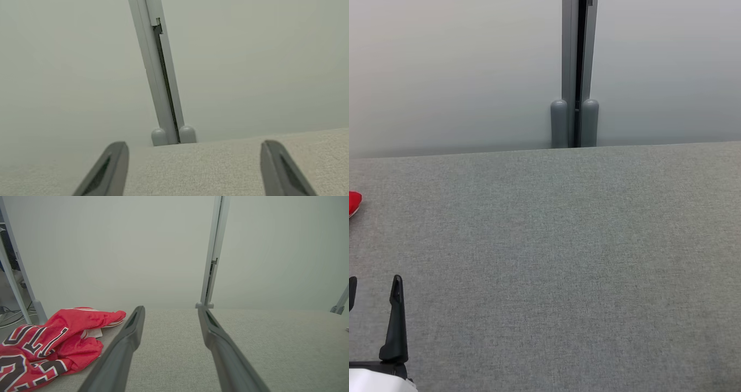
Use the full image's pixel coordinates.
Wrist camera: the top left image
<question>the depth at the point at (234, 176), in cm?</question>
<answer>About 35.6 centimetres.</answer>
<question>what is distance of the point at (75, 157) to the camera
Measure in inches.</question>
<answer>About 19.3 inches.</answer>
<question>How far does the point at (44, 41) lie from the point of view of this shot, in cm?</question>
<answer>About 76.2 centimetres.</answer>
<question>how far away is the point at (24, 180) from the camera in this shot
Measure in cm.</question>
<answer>About 43.7 centimetres.</answer>
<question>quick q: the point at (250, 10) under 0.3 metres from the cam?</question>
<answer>Nope.</answer>
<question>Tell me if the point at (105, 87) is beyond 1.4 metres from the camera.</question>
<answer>Nope.</answer>
